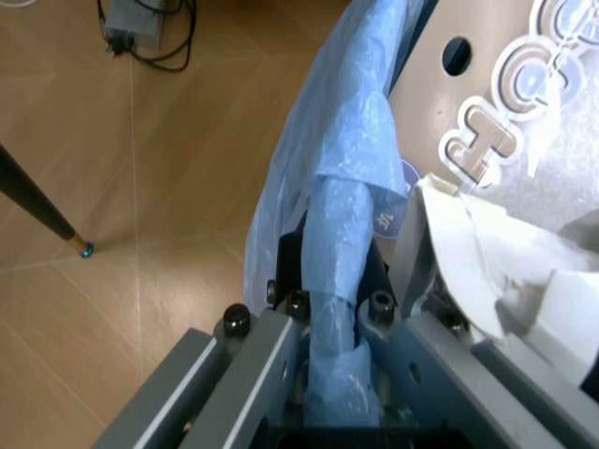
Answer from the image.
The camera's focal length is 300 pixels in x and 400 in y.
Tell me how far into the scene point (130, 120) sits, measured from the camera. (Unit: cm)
82.4 cm, roughly.

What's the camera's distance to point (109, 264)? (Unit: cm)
Close to 75.8 cm.

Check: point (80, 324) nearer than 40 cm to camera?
No.

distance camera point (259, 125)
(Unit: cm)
About 87.6 cm from the camera.

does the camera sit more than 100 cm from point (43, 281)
No.

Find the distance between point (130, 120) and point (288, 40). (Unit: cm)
48.9 cm

